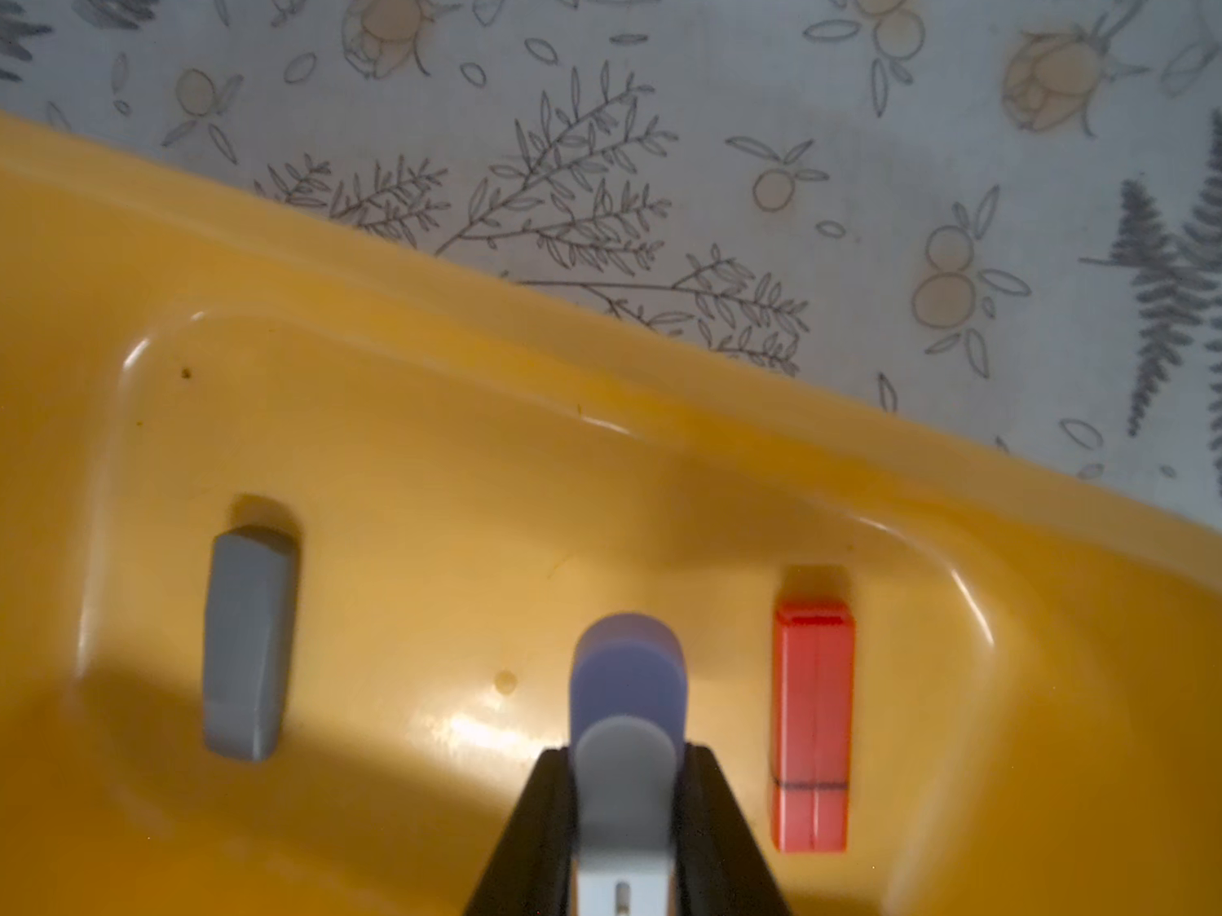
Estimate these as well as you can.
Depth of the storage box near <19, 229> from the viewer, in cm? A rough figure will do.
9 cm.
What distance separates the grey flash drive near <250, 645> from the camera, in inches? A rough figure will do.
5 in.
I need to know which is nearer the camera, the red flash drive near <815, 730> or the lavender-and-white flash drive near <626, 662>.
The lavender-and-white flash drive.
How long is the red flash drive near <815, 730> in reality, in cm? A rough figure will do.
6 cm.
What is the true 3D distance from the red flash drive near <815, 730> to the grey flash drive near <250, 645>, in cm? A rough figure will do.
13 cm.
